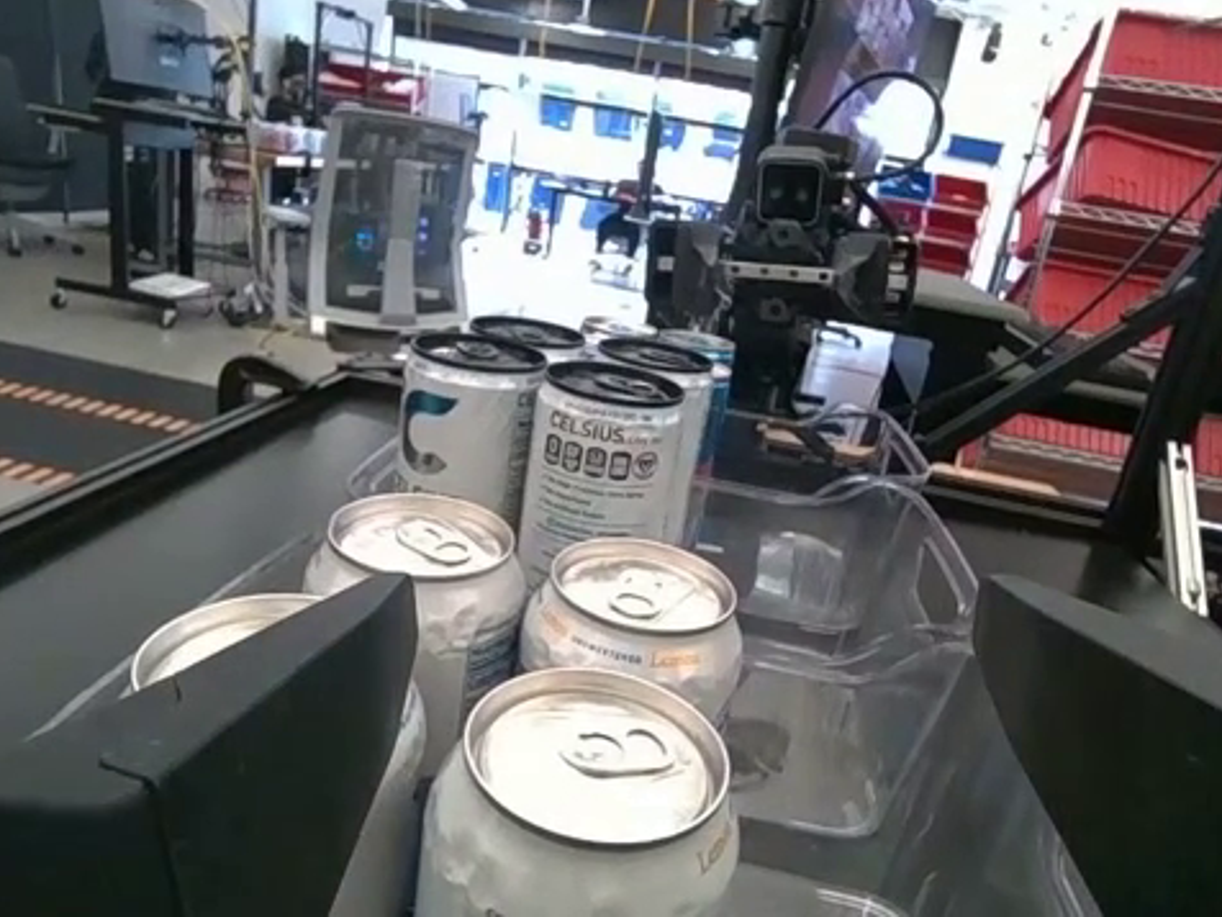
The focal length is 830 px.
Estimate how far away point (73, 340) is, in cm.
365.3
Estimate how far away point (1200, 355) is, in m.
0.663
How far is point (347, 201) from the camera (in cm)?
223.9
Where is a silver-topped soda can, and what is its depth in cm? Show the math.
Location: (584, 828)
Opposite edges: (432, 793), (727, 793)
Span in the image = 727 − 432 = 295 px
Real span ≈ 5.7 cm
Depth = focal length × real span ÷ span in the image = 830 × 5.7 ÷ 295 = 16.0 cm
